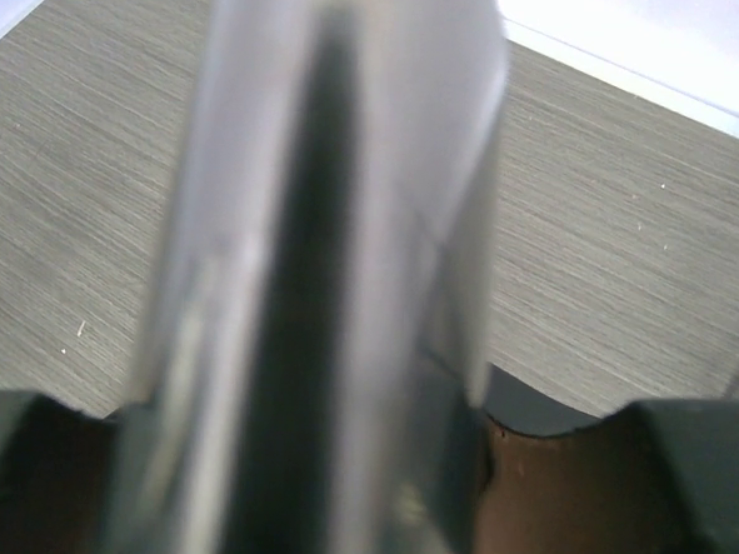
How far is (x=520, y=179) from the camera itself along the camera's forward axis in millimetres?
351

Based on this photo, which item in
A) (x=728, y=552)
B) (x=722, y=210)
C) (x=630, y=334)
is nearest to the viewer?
(x=728, y=552)

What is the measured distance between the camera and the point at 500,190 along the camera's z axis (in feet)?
1.14

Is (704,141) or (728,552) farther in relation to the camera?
(704,141)

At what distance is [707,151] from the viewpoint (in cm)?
35.5

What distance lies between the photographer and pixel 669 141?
358mm

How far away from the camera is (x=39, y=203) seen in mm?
355

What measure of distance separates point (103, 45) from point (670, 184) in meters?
0.46

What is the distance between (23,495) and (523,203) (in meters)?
0.34

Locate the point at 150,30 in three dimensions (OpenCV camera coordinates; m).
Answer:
(-0.187, -0.210, 0.410)

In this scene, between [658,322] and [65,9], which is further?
[65,9]

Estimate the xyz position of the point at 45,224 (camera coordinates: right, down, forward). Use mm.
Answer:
(-234, -38, 348)

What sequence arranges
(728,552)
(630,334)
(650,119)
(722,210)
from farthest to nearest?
(650,119), (722,210), (630,334), (728,552)

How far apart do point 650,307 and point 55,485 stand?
346 millimetres

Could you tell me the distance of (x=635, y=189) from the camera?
34.6 centimetres

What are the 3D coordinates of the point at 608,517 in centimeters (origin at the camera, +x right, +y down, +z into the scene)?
(2.1, 2.1, 4.2)

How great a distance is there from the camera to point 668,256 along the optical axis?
328 millimetres

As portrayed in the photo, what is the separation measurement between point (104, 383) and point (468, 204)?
0.877 ft

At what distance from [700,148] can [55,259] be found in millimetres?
470

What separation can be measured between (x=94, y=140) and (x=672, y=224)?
0.43 m

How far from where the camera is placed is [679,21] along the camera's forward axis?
0.35m

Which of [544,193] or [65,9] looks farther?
[65,9]

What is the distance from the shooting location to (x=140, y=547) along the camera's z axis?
55 millimetres
